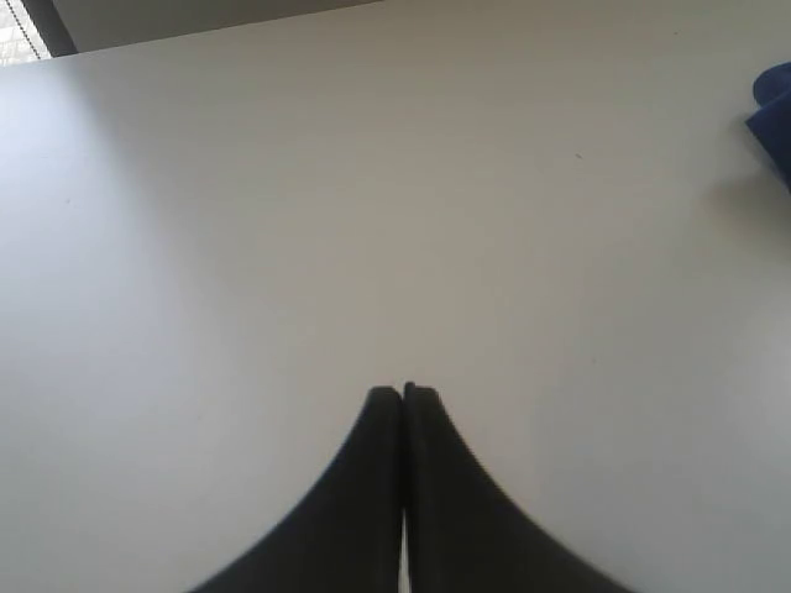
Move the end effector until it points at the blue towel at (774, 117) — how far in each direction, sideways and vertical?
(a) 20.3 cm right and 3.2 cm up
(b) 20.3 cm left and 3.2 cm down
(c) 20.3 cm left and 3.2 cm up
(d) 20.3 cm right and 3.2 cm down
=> a
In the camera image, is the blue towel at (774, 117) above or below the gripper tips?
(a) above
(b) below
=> a
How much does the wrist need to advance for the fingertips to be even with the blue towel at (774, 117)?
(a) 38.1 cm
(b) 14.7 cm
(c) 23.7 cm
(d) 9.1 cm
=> c
